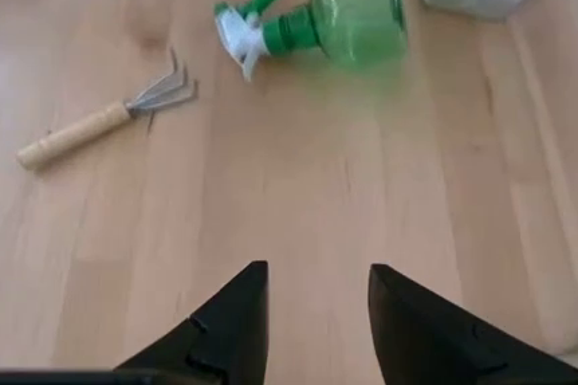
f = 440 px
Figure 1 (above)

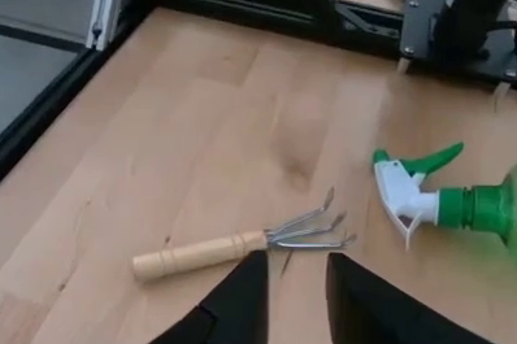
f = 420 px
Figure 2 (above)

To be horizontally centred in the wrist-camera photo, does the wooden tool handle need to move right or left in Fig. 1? Right
